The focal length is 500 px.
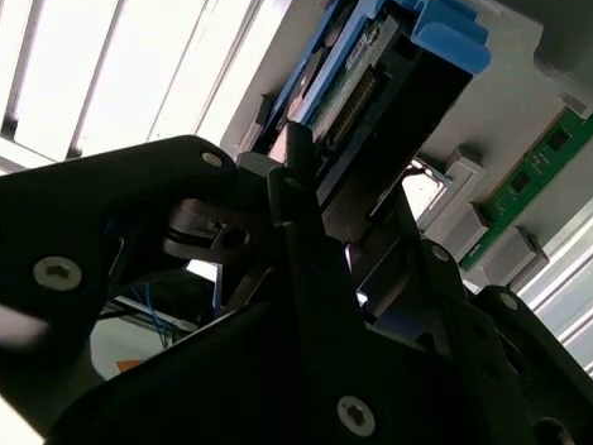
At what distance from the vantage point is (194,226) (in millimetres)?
108

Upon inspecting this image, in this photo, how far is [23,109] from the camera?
291 millimetres

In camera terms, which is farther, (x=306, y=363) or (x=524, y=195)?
(x=524, y=195)

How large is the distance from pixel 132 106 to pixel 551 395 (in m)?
0.26

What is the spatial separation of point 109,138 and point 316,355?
263 mm

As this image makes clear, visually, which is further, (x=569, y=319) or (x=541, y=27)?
(x=569, y=319)

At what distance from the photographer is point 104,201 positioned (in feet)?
0.28

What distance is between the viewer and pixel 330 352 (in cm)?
7.4

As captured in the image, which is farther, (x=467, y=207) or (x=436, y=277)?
(x=467, y=207)

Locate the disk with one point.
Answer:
(383, 70)

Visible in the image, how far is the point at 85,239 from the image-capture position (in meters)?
0.08

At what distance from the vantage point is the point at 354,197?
134 mm

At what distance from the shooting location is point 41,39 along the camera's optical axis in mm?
268

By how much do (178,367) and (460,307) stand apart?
5.7cm

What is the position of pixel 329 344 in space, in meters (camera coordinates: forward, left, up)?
(0.076, -0.005, -0.018)

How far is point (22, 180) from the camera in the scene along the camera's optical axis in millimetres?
83

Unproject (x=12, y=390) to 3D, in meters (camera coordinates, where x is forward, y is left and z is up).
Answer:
(0.065, 0.037, -0.022)

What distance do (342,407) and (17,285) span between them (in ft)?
0.15
